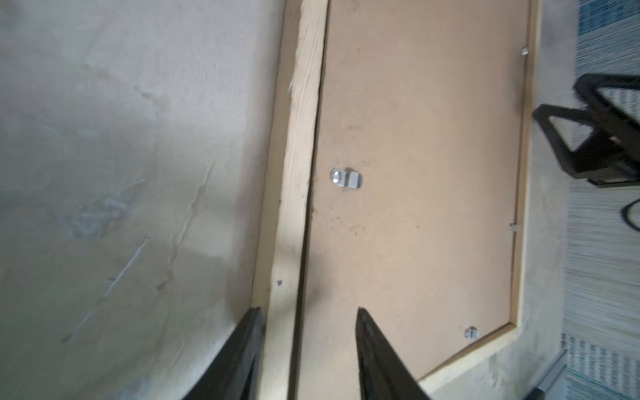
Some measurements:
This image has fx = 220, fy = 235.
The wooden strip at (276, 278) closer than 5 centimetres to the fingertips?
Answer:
yes
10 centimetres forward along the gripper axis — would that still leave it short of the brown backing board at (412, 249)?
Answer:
no
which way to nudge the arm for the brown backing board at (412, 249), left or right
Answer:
right
